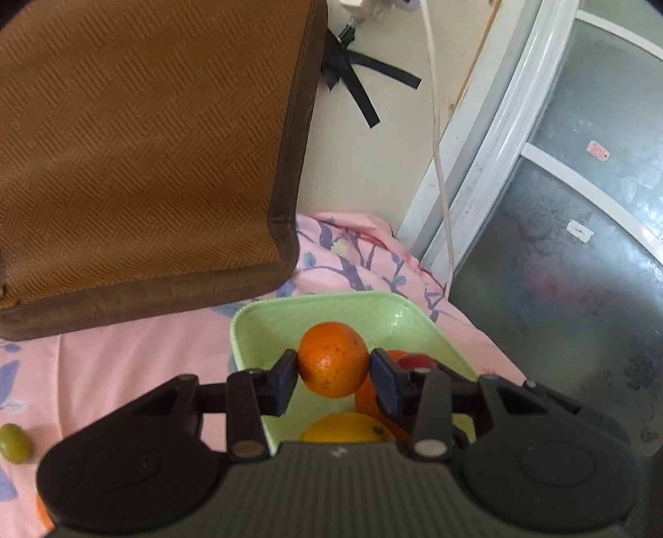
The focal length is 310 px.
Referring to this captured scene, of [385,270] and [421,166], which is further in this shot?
[421,166]

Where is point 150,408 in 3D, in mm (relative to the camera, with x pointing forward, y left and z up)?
(72, 55, -36)

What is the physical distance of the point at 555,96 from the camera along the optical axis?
0.299m

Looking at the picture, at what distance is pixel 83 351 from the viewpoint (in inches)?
6.84

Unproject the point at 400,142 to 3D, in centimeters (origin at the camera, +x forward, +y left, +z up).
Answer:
(41.0, -9.0, 20.6)

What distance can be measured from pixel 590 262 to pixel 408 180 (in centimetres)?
31.0

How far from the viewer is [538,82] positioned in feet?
0.993

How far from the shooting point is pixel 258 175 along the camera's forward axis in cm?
29.7

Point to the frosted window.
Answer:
(580,207)

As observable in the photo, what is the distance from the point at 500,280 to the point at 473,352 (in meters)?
0.164

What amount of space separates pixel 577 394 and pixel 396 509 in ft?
1.560

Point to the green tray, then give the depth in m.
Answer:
(352, 306), 0.259 m

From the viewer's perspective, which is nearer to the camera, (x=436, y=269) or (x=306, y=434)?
(x=306, y=434)

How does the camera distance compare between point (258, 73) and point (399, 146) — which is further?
point (399, 146)

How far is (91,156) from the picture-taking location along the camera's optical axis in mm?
183

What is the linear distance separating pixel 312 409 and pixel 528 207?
15.37 inches

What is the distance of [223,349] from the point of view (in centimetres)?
23.2

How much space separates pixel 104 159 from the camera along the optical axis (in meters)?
0.192

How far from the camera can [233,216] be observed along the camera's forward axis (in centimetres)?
31.7
